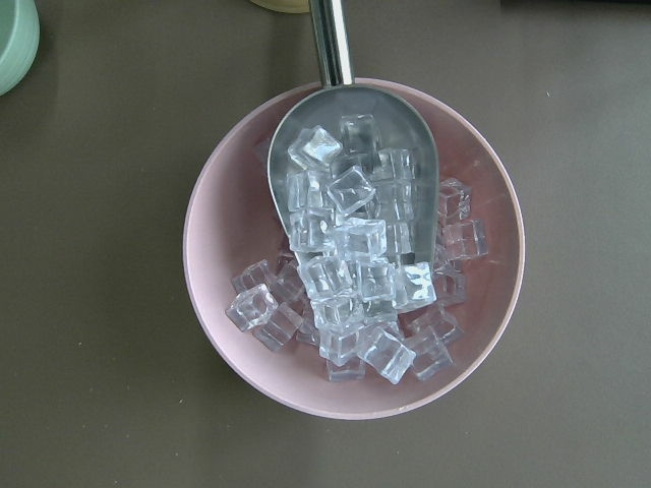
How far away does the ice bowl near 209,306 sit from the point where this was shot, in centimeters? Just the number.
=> 29.2
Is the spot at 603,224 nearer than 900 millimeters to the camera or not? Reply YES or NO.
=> YES
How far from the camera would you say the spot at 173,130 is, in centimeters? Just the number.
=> 38.5
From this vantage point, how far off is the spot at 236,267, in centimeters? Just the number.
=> 33.2
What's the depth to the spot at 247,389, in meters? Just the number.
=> 0.377
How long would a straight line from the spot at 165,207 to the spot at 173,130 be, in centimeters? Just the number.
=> 6.4
